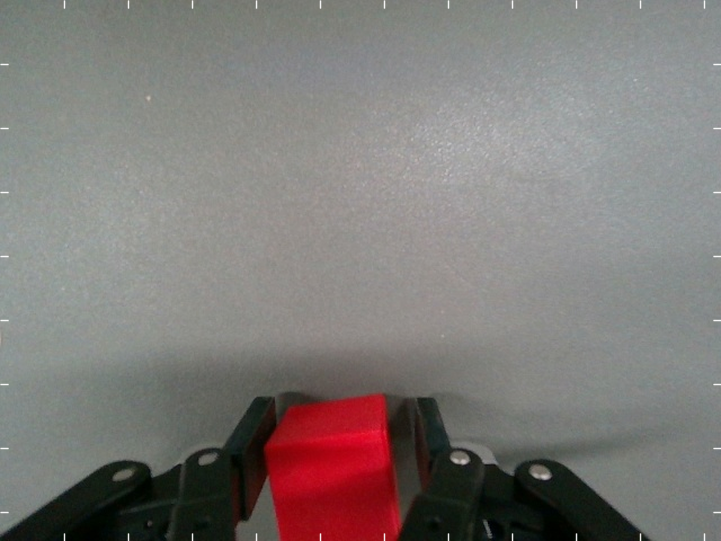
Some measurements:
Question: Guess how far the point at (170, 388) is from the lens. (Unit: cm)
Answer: 16 centimetres

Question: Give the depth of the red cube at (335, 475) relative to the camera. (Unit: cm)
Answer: 12 centimetres

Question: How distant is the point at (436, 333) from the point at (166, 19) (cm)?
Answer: 15 centimetres

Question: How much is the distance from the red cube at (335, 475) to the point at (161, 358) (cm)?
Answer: 8 centimetres

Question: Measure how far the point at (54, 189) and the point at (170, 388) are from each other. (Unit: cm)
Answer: 9 centimetres

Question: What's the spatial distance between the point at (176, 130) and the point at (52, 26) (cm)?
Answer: 6 centimetres

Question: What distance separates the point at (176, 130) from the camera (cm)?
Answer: 16 centimetres

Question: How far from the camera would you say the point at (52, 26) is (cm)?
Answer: 16 centimetres

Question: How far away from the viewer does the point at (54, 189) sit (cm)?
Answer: 16 centimetres

